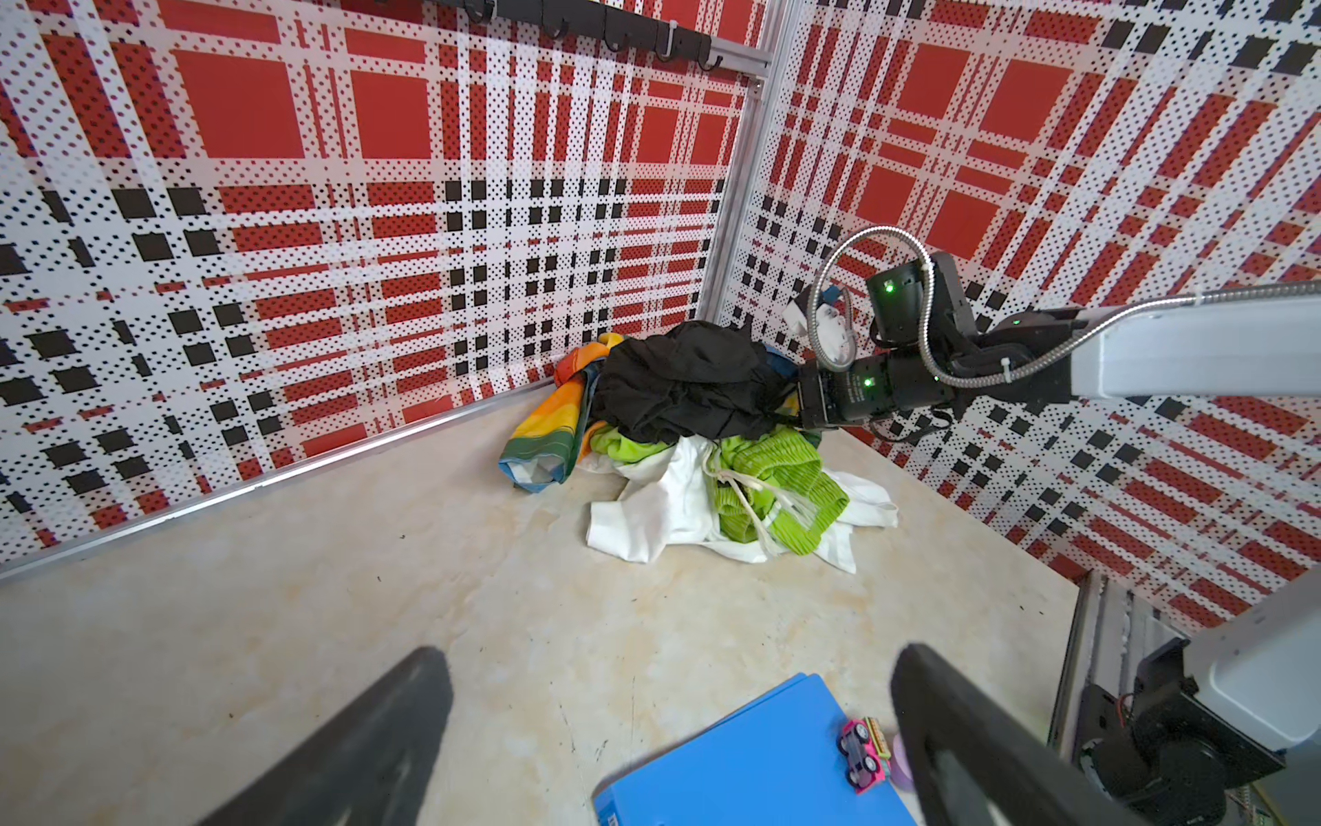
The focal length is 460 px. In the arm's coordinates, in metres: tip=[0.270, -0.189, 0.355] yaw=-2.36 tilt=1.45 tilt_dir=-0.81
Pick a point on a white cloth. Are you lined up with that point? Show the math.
White cloth: at (644, 515)
Going straight down, the gripper lands: below the picture
Gap right in the picture ≈ 0.024 m
Gap up in the picture ≈ 0.323 m
Picture right, in the arm's axes = (cos(yaw), sin(yaw)) = (cos(-2.36), sin(-2.36)) = (-0.710, -0.704)
Picture up, in the arm's axes = (-sin(yaw), cos(yaw)) = (0.704, -0.710)
Move = gap right · picture right + gap up · picture up = 0.024 · (-0.710, -0.704) + 0.323 · (0.704, -0.710) = (0.210, -0.246) m
Target = tip + move = (0.270, -0.189) + (0.210, -0.246) = (0.480, -0.435) m
Length of the move = √(0.210² + (-0.246)²) = 0.323 m
Lined up (within 0.02 m)? 0.323 ≥ 0.02, so no
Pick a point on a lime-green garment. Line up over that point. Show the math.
Lime-green garment: at (772, 486)
Going straight down, the gripper lands: below the picture
Gap right in the picture ≈ 0.159 m
Gap up in the picture ≈ 0.329 m
Picture right, in the arm's axes = (cos(yaw), sin(yaw)) = (cos(-2.36), sin(-2.36)) = (-0.710, -0.704)
Picture up, in the arm's axes = (-sin(yaw), cos(yaw)) = (0.704, -0.710)
Move = gap right · picture right + gap up · picture up = 0.159 · (-0.710, -0.704) + 0.329 · (0.704, -0.710) = (0.119, -0.346) m
Target = tip + move = (0.270, -0.189) + (0.119, -0.346) = (0.389, -0.535) m
Length of the move = √(0.119² + (-0.346)²) = 0.366 m
Lined up before the move (within 0.02 m)? 0.366 ≥ 0.02, so no
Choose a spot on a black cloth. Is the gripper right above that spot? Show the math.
Black cloth: at (686, 379)
Going straight down, the gripper lands: below the picture
Gap right in the picture ≈ 0.052 m
Gap up in the picture ≈ 0.395 m
Picture right, in the arm's axes = (cos(yaw), sin(yaw)) = (cos(-2.36), sin(-2.36)) = (-0.710, -0.704)
Picture up, in the arm's axes = (-sin(yaw), cos(yaw)) = (0.704, -0.710)
Move = gap right · picture right + gap up · picture up = 0.052 · (-0.710, -0.704) + 0.395 · (0.704, -0.710) = (0.241, -0.317) m
Target = tip + move = (0.270, -0.189) + (0.241, -0.317) = (0.511, -0.506) m
Length of the move = √(0.241² + (-0.317)²) = 0.398 m
Lined up (within 0.02 m)? 0.398 ≥ 0.02, so no
